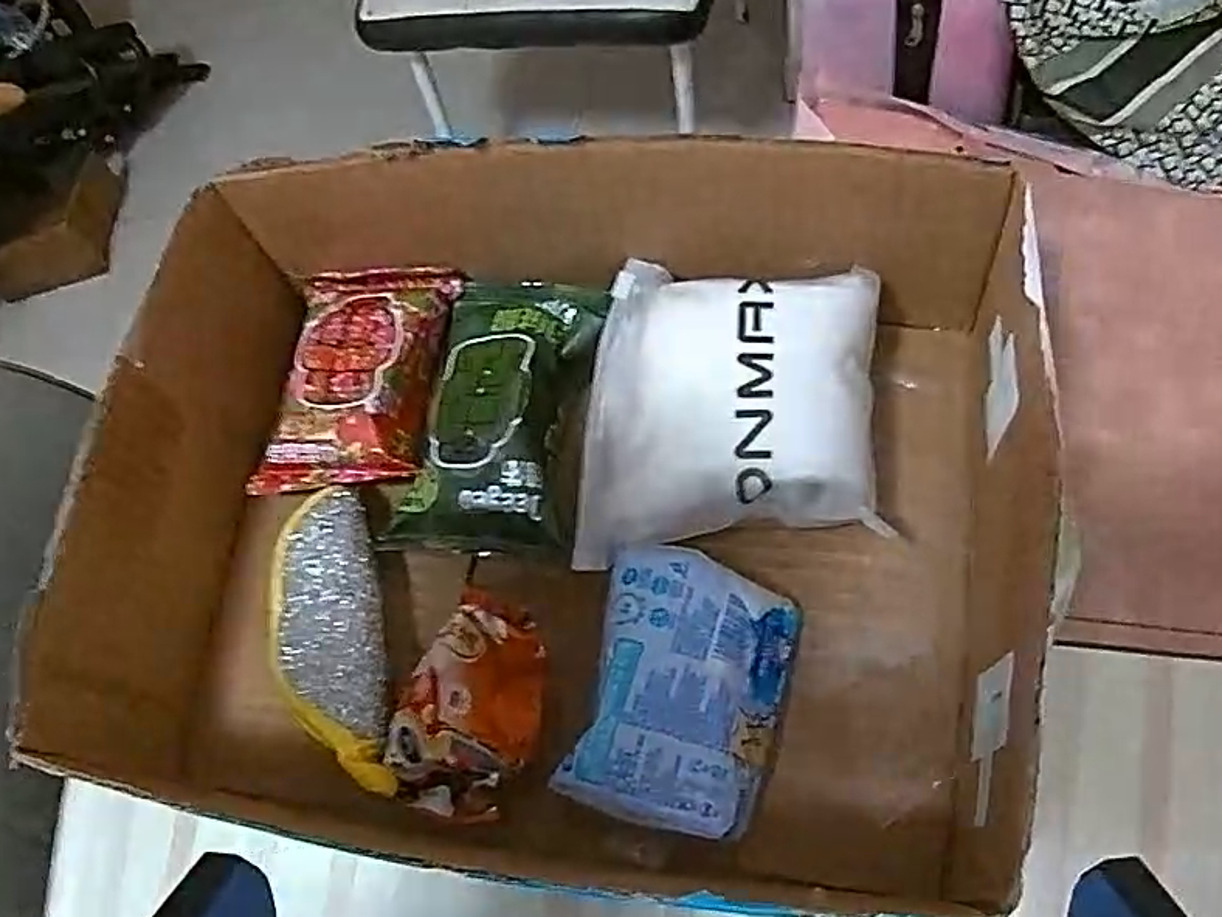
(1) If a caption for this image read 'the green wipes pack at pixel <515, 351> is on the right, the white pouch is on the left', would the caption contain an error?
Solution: yes
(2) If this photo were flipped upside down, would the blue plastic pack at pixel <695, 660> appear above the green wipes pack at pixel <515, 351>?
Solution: yes
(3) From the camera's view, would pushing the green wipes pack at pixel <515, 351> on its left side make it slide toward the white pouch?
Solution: yes
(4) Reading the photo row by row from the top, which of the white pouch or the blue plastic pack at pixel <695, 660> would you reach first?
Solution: the white pouch
